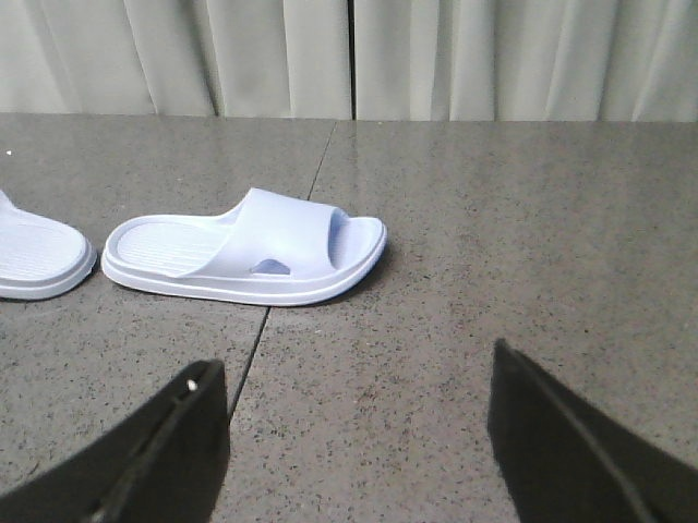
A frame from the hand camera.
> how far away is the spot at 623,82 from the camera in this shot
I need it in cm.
Its depth is about 70 cm.
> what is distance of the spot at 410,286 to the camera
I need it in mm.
The spot at 410,286 sits about 442 mm away.
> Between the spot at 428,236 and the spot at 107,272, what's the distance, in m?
They're about 0.28 m apart.
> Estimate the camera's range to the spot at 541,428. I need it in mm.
89 mm.
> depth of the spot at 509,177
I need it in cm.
It's 60 cm away.
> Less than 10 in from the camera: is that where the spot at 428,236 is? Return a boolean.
False
